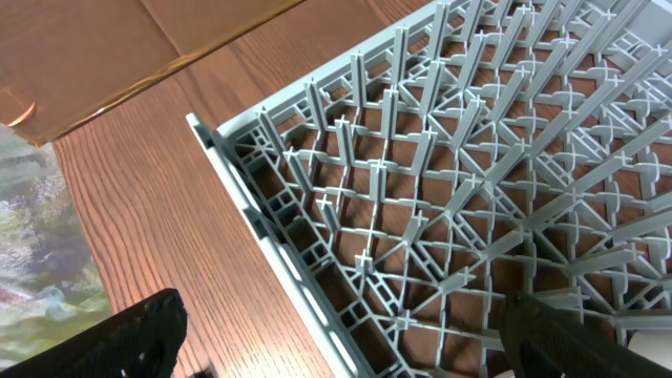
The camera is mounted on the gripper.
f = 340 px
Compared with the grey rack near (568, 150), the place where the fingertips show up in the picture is lower.
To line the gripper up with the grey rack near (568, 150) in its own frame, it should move 24.0 centimetres to the right and 4.6 centimetres down.
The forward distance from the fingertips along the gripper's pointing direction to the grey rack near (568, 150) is 26.4 centimetres.
